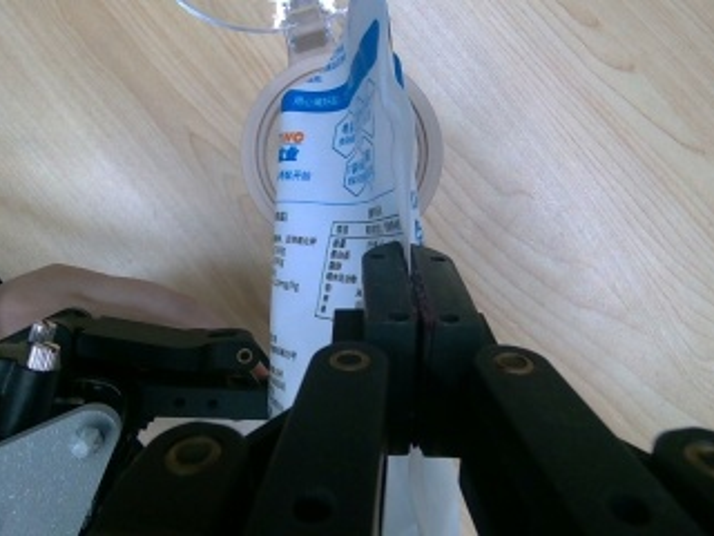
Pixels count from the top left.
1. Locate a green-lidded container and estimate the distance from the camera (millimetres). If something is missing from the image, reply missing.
missing
2. Give the pixel coordinates of the pouch. If something is missing from the image, reply missing.
(x=338, y=188)
